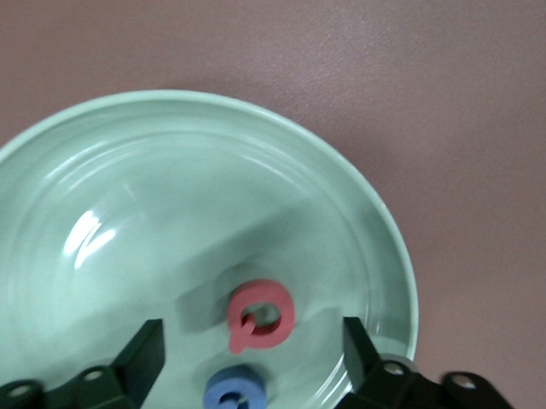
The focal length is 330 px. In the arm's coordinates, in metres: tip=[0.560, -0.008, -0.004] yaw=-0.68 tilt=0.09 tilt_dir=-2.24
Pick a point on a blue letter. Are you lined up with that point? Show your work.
Blue letter: pixel (235, 390)
Where the gripper would land: (253, 325)
Gap right in the image ≈ -0.009 m
Gap up in the image ≈ -0.032 m
Image right, in the arm's axes = (cos(yaw), sin(yaw)) = (cos(-0.68), sin(-0.68)) = (0.778, -0.629)
Image up, in the arm's axes = (-sin(yaw), cos(yaw)) = (0.629, 0.778)
Move = gap right · image right + gap up · image up = -0.009 · (0.778, -0.629) + (-0.032) · (0.629, 0.778) = (-0.027, -0.019) m
New position = tip + move = (0.560, -0.008) + (-0.027, -0.019) = (0.533, -0.027) m
Length of the move = √((-0.027)² + (-0.019)²) = 0.033 m
Lined up (within 0.02 m)? 0.033 ≥ 0.02, so no
